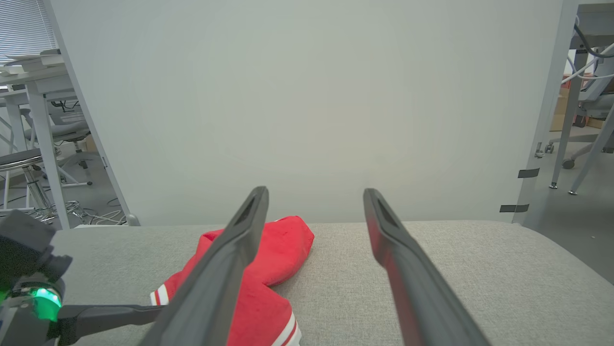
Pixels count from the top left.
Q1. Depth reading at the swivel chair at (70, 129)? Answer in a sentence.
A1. I'd say 202.7 cm.

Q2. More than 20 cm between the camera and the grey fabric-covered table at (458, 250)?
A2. Yes

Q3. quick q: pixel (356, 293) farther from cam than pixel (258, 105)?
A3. No

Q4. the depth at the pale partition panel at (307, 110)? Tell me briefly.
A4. About 56.9 cm from the camera.

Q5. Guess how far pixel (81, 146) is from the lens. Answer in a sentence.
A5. It's about 237.1 cm away.

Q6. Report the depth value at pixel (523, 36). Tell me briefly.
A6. Maybe 43.6 cm.

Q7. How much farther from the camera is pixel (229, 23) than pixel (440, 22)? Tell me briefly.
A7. 6.9 cm farther.

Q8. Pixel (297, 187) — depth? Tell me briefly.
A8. About 65.7 cm from the camera.

